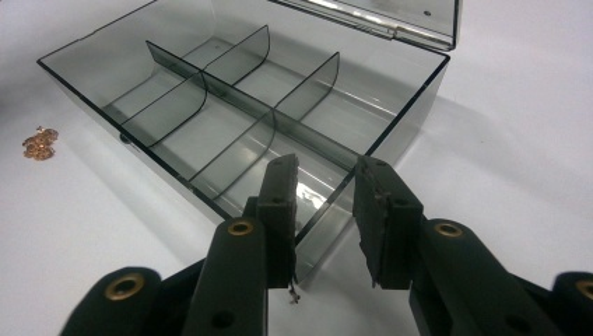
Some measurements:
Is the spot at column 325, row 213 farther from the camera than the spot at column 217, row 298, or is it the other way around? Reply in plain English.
Checking the spot at column 325, row 213 against the spot at column 217, row 298, the farther from the camera turns out to be the spot at column 325, row 213.
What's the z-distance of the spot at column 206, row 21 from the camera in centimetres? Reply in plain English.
The estimated depth of the spot at column 206, row 21 from the camera is 23.5 centimeters.
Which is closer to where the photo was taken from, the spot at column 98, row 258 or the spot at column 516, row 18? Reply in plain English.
Measured from the camera, the closer of the spot at column 98, row 258 and the spot at column 516, row 18 is the spot at column 98, row 258.
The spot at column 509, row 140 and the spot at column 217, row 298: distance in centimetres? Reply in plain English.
The spot at column 217, row 298 lies at a distance from the spot at column 509, row 140 of about 17.8 centimeters.
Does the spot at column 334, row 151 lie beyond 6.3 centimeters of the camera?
yes
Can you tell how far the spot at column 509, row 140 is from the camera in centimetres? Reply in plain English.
In this image, the depth of the spot at column 509, row 140 is roughly 16.6 centimeters.
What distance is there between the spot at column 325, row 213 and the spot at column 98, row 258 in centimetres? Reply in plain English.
From the spot at column 325, row 213 to the spot at column 98, row 258 it is 12.0 centimeters.
